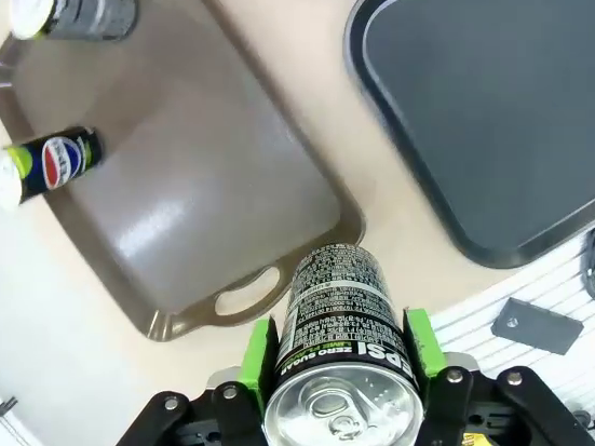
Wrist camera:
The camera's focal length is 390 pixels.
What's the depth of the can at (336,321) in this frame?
Roughly 12.0 centimeters from the viewpoint.
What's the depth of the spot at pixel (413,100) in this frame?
Roughly 29.0 centimeters from the viewpoint.
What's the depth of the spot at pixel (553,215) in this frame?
Roughly 29.7 centimeters from the viewpoint.
